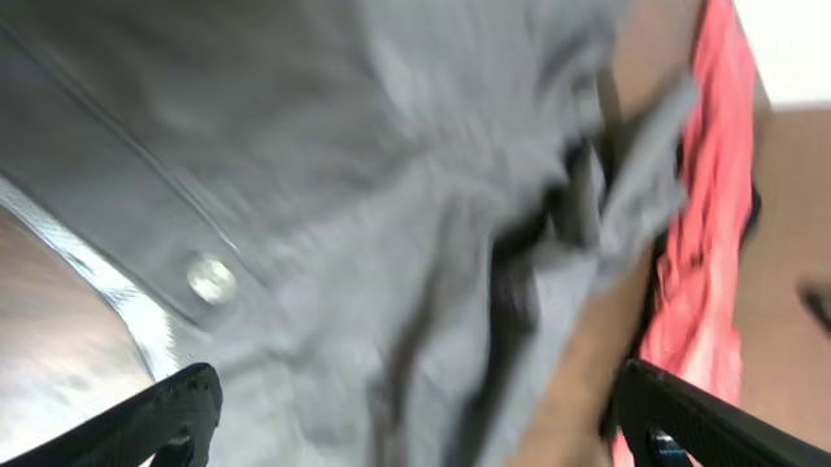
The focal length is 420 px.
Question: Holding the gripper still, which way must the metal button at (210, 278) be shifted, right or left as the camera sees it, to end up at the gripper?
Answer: Right

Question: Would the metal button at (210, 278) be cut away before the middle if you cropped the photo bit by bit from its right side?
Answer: No

